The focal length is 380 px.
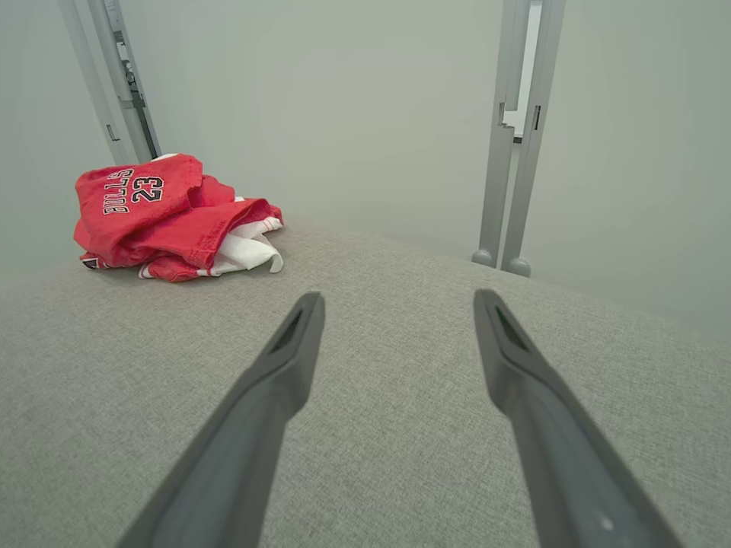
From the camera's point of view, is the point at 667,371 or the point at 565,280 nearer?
the point at 667,371

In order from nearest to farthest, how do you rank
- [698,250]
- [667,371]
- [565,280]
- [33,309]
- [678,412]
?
[678,412]
[667,371]
[33,309]
[698,250]
[565,280]

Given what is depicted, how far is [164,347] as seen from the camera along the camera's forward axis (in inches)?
12.41

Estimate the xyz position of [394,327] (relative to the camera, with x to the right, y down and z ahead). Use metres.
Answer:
(0.025, 0.045, 0.314)

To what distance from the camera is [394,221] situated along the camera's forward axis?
812 mm

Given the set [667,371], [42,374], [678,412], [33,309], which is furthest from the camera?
[33,309]

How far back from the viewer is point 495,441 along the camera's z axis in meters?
0.217

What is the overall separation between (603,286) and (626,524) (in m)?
0.671

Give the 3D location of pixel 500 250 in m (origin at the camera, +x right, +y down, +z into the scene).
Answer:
(0.261, -0.046, 0.713)

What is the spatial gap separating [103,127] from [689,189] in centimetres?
112.1

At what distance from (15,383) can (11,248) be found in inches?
26.64

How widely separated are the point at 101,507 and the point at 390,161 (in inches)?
26.69

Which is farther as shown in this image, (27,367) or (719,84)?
(719,84)

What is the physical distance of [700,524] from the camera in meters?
0.170

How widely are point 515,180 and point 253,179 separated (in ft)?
2.244

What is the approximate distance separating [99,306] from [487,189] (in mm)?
589

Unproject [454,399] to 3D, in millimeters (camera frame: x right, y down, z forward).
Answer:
(59, 83, 246)

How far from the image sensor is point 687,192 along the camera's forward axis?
488mm

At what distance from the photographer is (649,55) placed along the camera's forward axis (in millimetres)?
452

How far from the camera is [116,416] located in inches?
10.23

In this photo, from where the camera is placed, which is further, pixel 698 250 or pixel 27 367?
pixel 698 250

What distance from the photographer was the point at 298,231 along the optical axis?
0.519 m

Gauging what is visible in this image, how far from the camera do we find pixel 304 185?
922 millimetres
